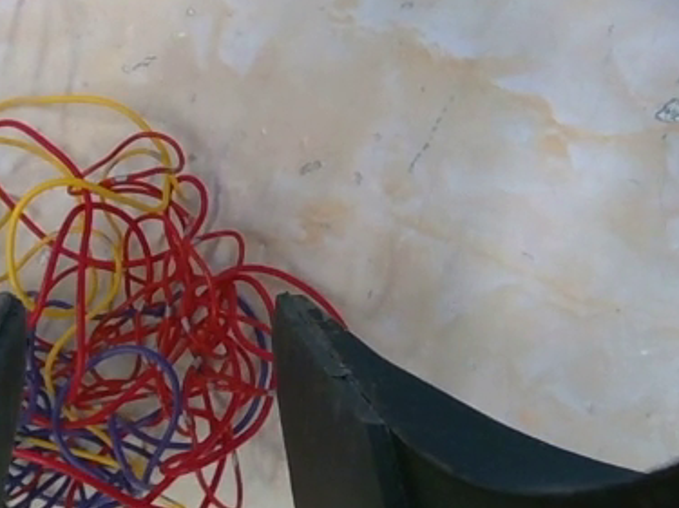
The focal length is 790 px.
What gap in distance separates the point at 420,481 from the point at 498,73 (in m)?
0.152

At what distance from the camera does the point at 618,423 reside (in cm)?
19.8

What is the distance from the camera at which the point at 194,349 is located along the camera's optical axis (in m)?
0.213

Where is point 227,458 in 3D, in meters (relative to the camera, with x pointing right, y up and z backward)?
(-0.031, -0.055, -0.214)

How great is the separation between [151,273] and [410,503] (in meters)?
0.155

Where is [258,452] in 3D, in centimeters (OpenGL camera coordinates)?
(-2.3, -5.4, -21.6)

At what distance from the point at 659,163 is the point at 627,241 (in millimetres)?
19

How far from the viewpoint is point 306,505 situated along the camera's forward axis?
12.0 centimetres

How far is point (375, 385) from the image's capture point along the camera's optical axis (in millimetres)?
100

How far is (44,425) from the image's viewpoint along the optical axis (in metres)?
0.211

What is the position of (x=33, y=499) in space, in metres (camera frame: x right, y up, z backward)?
(-0.086, -0.070, -0.214)

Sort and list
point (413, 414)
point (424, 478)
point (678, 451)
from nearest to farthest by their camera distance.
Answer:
point (424, 478), point (413, 414), point (678, 451)

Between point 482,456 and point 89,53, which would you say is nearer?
point 482,456

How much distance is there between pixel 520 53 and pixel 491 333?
0.228ft

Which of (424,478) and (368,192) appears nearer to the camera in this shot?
(424,478)

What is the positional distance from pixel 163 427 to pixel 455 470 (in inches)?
6.30

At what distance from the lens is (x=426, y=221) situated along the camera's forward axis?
208 mm

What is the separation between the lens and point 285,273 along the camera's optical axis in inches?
8.42

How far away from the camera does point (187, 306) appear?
21.3cm

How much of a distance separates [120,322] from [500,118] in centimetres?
11.5

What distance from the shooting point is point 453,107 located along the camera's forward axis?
207 millimetres

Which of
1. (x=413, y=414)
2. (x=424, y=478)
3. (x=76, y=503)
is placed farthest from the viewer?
(x=76, y=503)

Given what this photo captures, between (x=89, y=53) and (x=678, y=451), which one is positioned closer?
(x=678, y=451)
